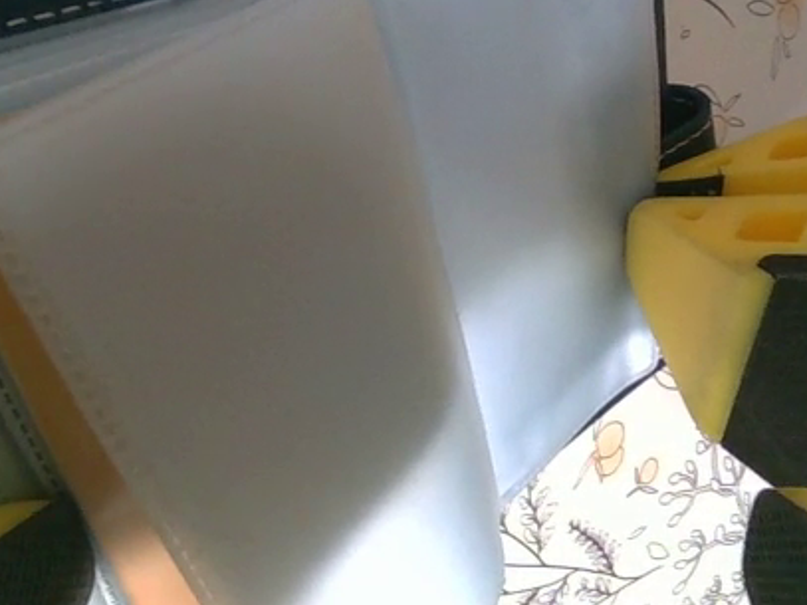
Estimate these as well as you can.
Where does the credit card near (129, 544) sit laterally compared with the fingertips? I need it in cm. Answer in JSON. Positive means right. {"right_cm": -3.4}
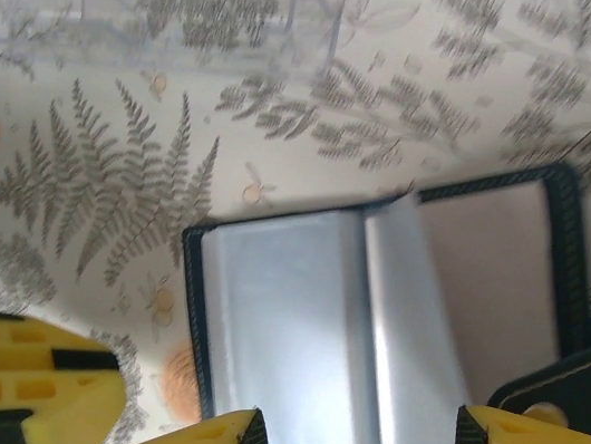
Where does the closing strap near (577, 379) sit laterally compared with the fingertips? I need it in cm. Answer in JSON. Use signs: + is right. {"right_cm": 5.2}
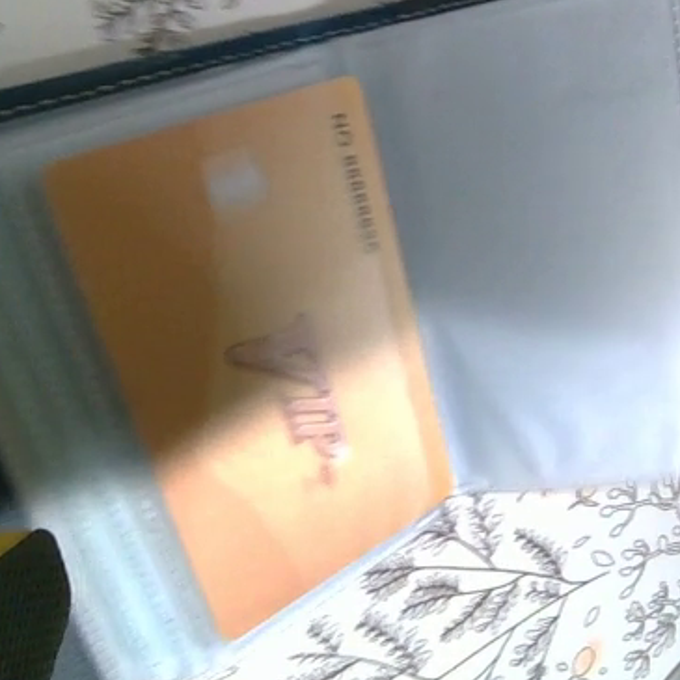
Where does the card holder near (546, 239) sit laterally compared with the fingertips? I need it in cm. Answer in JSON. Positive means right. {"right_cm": 3.1}
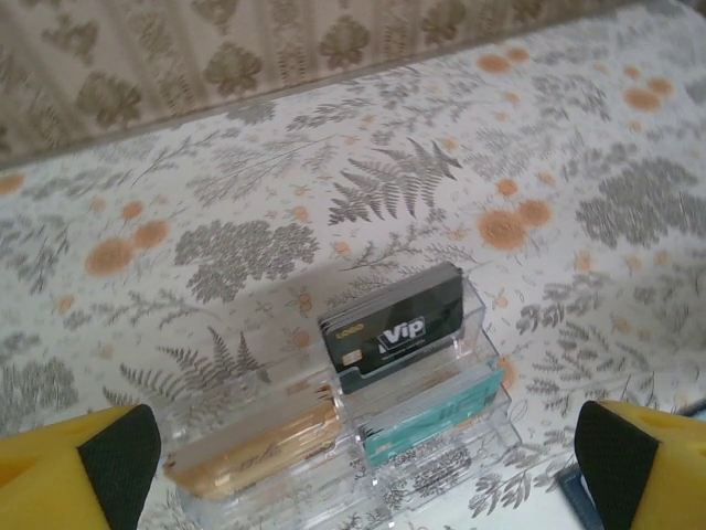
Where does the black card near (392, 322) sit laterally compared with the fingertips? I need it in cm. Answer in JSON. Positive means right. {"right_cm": 1.8}
